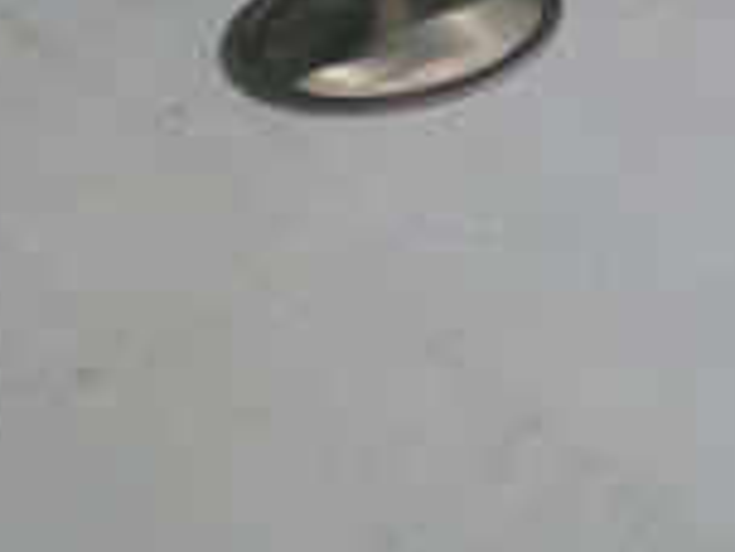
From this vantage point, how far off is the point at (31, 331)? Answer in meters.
~0.330 metres
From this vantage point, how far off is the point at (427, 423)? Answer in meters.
~0.277 metres
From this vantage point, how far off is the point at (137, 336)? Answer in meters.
~0.321 metres
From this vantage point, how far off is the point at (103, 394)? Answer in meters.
~0.303 metres
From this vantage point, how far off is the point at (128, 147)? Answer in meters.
~0.406 metres
